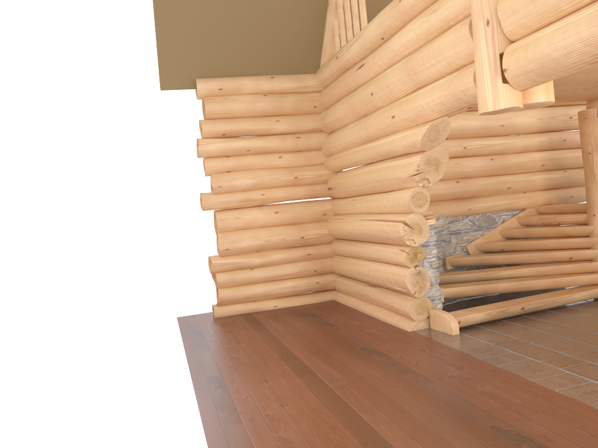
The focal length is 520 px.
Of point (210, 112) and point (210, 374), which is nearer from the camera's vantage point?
point (210, 374)

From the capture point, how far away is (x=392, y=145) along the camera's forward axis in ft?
23.4

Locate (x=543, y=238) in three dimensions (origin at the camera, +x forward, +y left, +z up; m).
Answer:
(8.66, -4.09, -0.24)

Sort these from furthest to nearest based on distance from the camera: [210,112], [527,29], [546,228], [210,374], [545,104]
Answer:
[210,112] → [546,228] → [210,374] → [545,104] → [527,29]

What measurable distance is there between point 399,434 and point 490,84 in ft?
10.7

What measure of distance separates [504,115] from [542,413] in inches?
236

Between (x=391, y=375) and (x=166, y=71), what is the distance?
21.5 feet

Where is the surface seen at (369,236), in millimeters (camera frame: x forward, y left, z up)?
(8134, -1105, -197)

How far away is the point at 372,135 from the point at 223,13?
342 cm

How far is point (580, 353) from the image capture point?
556cm

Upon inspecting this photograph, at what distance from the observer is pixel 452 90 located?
18.3ft

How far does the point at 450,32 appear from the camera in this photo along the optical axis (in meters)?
5.54

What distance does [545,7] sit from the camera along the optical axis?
14.1 feet

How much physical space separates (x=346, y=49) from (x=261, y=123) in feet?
6.94

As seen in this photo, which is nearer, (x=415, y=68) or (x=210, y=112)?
(x=415, y=68)

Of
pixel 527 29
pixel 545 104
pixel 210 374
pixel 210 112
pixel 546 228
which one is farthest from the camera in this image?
pixel 210 112

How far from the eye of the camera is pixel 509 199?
8.97m

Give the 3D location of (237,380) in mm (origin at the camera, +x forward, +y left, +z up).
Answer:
(5825, 686, -1764)

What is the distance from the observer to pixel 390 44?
6.97 m

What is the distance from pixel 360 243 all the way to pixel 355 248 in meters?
0.13

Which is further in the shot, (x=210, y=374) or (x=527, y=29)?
(x=210, y=374)

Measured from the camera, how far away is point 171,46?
8.90 m

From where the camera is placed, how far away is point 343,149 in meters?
9.06
